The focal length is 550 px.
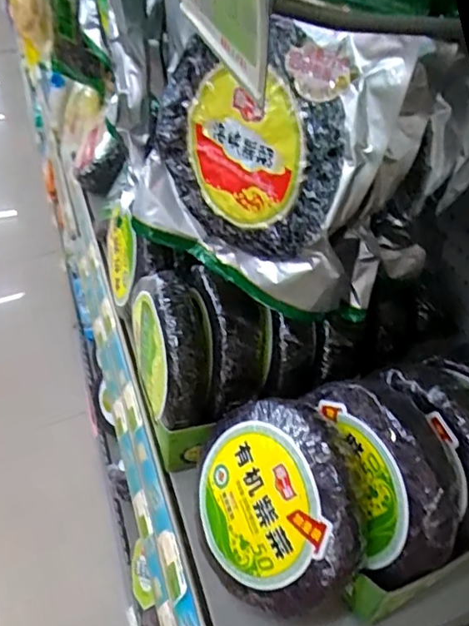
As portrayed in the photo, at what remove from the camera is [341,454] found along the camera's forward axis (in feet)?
1.654

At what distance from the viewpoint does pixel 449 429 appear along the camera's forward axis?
1.775ft

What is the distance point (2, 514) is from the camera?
6.756 feet

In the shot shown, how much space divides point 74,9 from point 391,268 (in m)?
0.937

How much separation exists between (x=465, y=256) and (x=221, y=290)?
305 mm

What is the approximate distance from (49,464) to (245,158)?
186.9 cm

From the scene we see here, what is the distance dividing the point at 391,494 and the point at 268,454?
0.394ft

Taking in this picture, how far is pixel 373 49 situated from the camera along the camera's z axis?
0.392 m

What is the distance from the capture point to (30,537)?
2016 millimetres

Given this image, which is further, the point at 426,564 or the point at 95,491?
the point at 95,491

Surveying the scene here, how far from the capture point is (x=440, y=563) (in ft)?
1.699

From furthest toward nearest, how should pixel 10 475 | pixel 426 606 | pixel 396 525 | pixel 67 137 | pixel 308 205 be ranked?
pixel 10 475, pixel 67 137, pixel 426 606, pixel 396 525, pixel 308 205

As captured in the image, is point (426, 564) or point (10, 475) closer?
point (426, 564)

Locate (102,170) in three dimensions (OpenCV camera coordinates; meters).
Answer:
(-0.257, -0.278, 1.087)

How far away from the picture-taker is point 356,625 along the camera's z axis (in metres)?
0.560

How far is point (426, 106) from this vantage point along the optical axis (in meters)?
0.421

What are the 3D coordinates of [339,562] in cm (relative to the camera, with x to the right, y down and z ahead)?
(9.4, 22.4, 49.2)

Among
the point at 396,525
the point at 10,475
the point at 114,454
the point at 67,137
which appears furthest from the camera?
the point at 10,475

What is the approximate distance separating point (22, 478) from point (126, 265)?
62.24 inches

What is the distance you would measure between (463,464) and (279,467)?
0.578ft

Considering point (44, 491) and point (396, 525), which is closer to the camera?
point (396, 525)

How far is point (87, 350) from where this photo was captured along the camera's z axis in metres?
1.522

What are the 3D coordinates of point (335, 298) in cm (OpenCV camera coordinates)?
(9.4, -1.4, 51.4)
